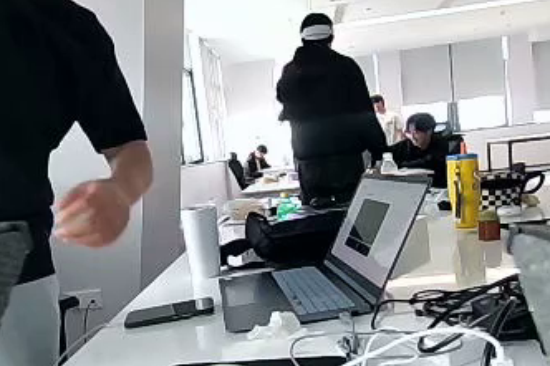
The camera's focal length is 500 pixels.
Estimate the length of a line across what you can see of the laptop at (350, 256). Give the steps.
Actual span ≈ 34.3 cm
Endpoints: (246, 331), (420, 207)
Span in the image = sqrt((420 - 246)^2 + (331 - 207)^2) = 214 px
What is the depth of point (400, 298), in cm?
86.2
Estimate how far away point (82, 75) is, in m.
0.872
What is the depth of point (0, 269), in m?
0.080
